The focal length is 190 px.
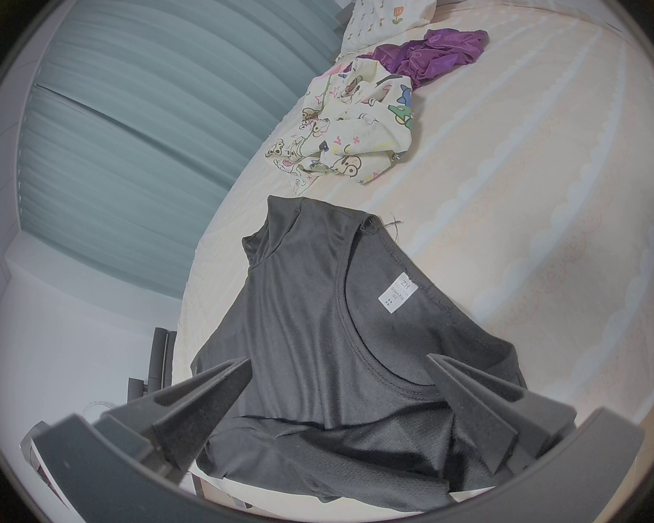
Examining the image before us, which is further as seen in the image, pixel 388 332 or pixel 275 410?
pixel 275 410

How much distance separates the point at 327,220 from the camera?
0.735 feet

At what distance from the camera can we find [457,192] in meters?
0.143

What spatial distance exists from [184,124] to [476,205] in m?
1.692

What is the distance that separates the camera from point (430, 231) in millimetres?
151

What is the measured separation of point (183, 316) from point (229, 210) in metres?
0.598

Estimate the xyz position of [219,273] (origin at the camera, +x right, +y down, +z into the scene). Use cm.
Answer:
(-33.1, 3.7, 54.2)

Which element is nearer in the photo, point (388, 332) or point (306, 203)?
point (388, 332)

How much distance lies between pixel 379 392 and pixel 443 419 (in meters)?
0.053

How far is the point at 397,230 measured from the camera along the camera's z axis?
0.573ft

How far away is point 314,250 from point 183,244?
201.3cm

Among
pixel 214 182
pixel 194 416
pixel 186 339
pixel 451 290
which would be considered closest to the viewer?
pixel 194 416

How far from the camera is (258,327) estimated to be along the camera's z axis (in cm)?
27.4

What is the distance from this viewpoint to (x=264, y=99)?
1.046m

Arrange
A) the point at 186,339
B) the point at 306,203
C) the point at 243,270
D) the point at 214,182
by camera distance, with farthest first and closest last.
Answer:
the point at 214,182 → the point at 186,339 → the point at 243,270 → the point at 306,203

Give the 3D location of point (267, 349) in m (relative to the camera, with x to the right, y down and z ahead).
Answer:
(-0.083, 0.120, 0.241)

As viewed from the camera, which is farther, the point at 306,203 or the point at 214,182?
the point at 214,182

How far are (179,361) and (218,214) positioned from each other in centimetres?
86.8

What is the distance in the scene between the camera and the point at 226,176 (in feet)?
4.438

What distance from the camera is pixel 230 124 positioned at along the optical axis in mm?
1095

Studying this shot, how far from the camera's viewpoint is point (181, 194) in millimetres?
1320

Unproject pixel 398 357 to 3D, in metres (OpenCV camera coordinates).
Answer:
(0.055, 0.074, 0.131)

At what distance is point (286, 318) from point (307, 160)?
0.784ft
